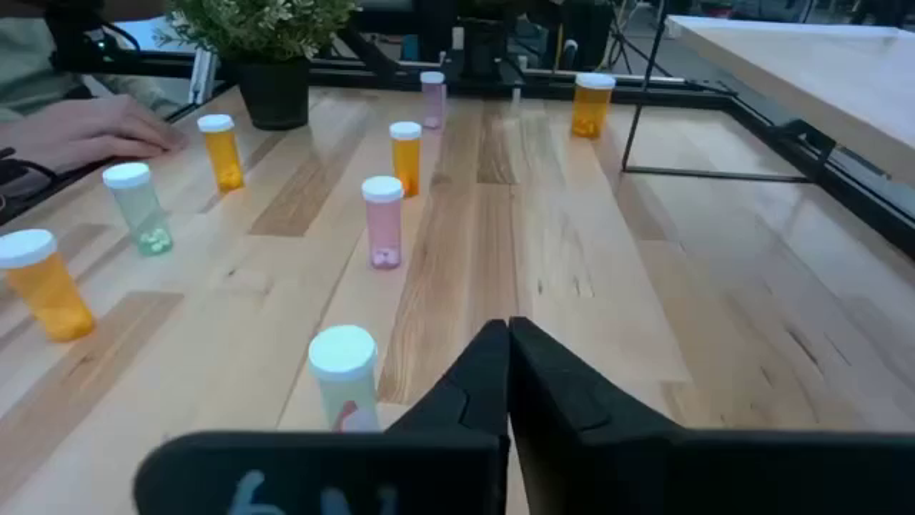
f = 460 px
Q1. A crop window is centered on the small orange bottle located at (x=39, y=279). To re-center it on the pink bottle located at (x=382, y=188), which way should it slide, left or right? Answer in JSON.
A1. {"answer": "right"}

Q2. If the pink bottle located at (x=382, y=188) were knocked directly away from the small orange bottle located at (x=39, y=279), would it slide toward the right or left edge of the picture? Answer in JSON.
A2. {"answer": "right"}

